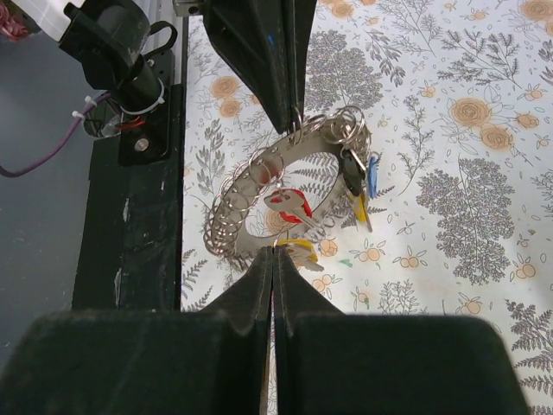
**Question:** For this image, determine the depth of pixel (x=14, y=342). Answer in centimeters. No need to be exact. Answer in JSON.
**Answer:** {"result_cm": 36}

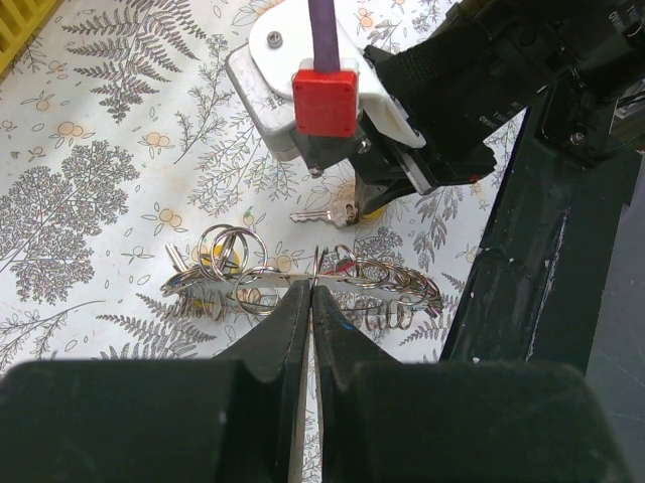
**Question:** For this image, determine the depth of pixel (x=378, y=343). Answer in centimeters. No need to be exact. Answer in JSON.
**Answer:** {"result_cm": 30}

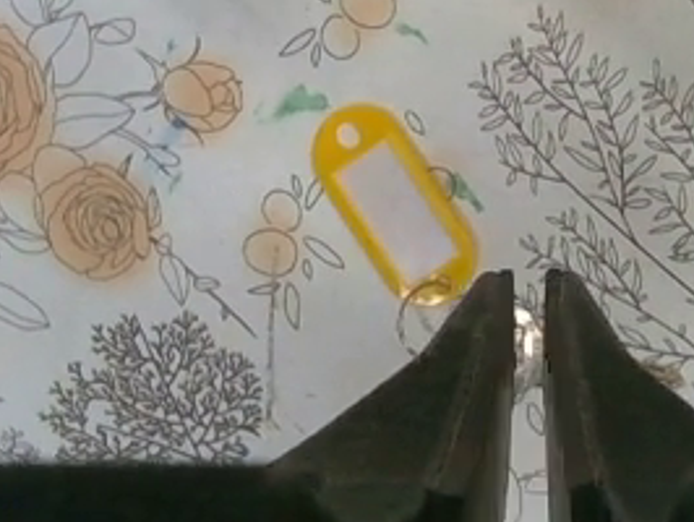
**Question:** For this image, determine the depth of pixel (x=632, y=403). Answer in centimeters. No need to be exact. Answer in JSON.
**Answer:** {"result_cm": 9}

